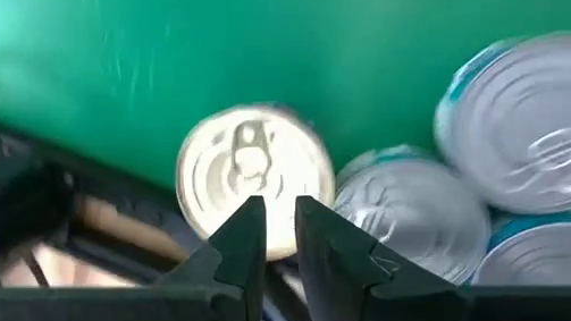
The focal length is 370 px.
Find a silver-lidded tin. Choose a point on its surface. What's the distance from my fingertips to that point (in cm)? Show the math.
Where the fingertips would meet: pixel (281, 210), depth ~ 11.0 cm
Silver-lidded tin: pixel (522, 107), depth ~ 16.5 cm
Forward = object depth - fingertip depth = 16.5 - 11.0 = 5.5 cm
Right of the fingertips ~ 11.5 cm
Down from the fingertips ~ -3.7 cm
Total distance = sqrt(forward**2 + right**2 + down**2) = sqrt(5.5**2 + 11.5**2 + (-3.7)**2) = 13.3 cm
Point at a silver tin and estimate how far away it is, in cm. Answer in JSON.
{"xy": [404, 199], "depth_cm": 18.6}
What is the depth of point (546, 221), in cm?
17.9
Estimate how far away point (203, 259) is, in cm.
6.7
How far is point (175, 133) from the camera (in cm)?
24.2
